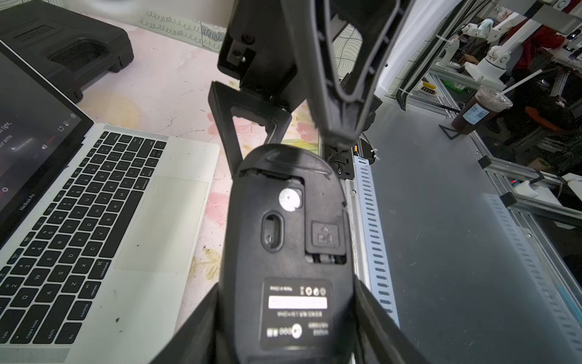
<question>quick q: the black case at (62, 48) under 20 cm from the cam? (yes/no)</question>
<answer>No.</answer>
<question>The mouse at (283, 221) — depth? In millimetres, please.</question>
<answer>The camera is 84 mm from the mouse at (283, 221).</answer>
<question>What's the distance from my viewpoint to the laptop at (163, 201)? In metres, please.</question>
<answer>Around 0.315 m.</answer>
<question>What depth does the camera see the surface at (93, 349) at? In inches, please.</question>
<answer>Roughly 8.3 in.</answer>
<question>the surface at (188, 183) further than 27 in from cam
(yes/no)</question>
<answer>No.</answer>
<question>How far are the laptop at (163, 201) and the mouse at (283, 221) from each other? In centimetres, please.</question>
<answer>They're about 29.9 cm apart.</answer>
